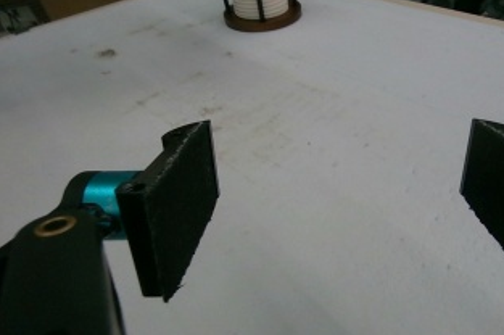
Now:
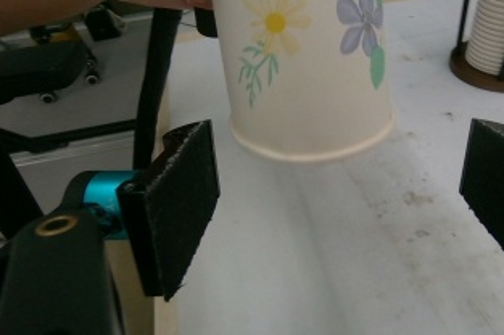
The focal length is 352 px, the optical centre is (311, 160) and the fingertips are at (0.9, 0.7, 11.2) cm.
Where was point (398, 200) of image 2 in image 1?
[196, 116]
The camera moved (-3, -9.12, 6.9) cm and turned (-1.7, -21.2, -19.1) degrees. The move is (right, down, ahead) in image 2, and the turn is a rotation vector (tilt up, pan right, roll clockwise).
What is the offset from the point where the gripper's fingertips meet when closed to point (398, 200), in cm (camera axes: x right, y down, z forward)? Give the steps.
In image 1: (196, 116)
Lens distortion: small
Without the rotation = (196, 116) rotated by (1.7, 21.2, 19.1) degrees = (349, 95)
Disparity in y = 95 - 200 = -105 px
Pixels from centre = 95 - 160 = -65 px
Depth = (focal length * move down - pixels from centre * move ahead) / disparity = (352 * (-9.12) - (-65) * 6.9) / (-105) = (-3210.24 - (-448.5)) / (-105) = -2761.74 / (-105) = 26.3 cm
Right of the camera = (x - centre x) * depth / focal length = (398 - 311) * 26.3 / 352 = 6.5 cm
Down from the camera = (y - centre y) * depth / focal length = (200 - 160) * 26.3 / 352 = 3.0 cm
Offset = (right, down, depth) - fingertips = (6.5, 3.0, 26.3) - (0.9, 0.7, 11.2) = (5.6, 2.3, 15.1) cm
Between the fingers? no
